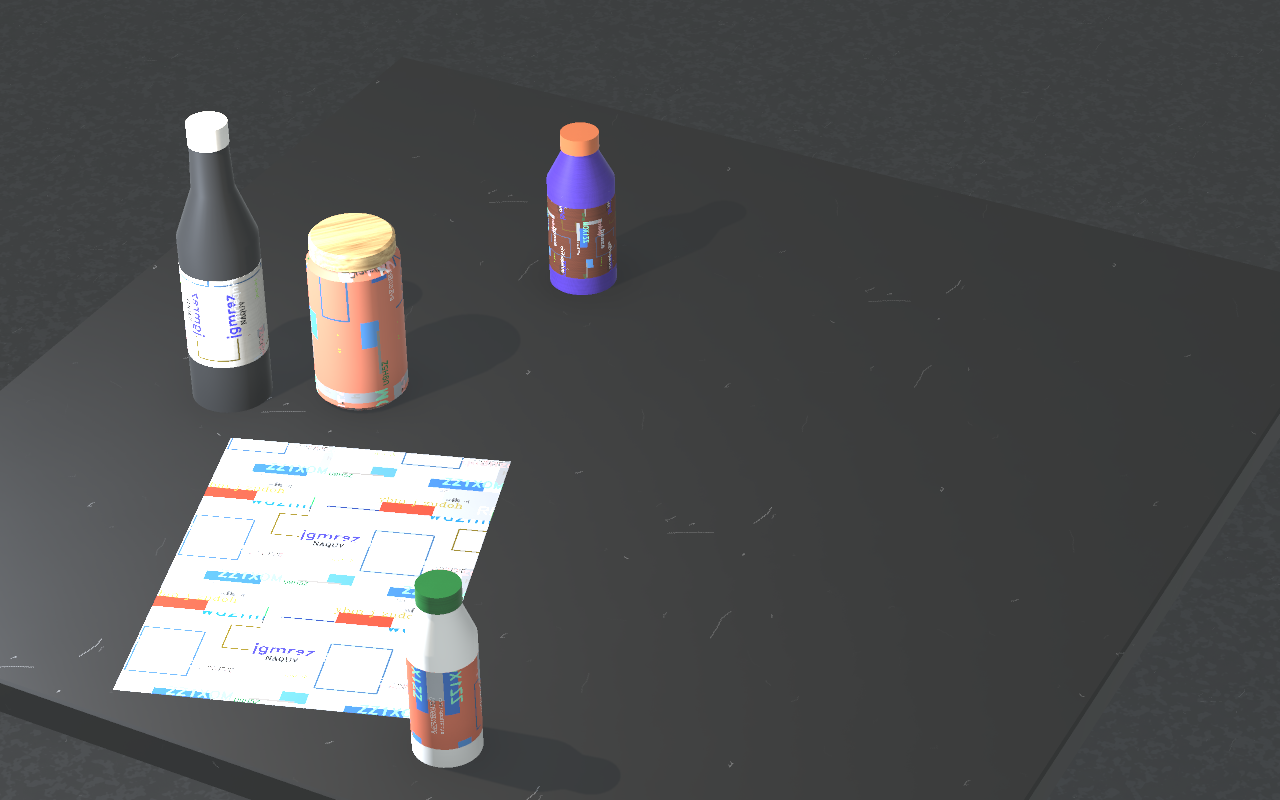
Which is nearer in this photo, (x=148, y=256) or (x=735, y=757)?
(x=735, y=757)

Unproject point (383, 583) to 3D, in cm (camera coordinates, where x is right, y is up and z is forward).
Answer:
(-17.7, -12.7, 236.2)

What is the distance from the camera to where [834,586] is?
235.2 centimetres

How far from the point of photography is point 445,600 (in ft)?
7.002

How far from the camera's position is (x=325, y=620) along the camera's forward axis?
2.328 meters

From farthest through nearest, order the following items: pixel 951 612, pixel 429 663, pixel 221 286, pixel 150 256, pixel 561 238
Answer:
pixel 150 256
pixel 561 238
pixel 221 286
pixel 951 612
pixel 429 663

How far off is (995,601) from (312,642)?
1.529 ft

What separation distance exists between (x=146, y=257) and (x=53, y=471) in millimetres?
1720

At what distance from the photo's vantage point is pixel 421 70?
2.976 m

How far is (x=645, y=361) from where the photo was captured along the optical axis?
2589 millimetres

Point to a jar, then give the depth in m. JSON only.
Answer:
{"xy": [357, 311], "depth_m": 2.484}

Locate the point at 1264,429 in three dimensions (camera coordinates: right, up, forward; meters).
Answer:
(0.458, -0.022, 2.502)

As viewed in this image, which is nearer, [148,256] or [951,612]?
[951,612]

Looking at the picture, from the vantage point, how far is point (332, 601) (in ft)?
7.697

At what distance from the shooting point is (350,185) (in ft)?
9.231

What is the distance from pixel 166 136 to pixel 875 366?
203.2 cm

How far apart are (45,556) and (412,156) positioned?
0.599 metres

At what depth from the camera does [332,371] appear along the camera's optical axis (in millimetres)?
2519
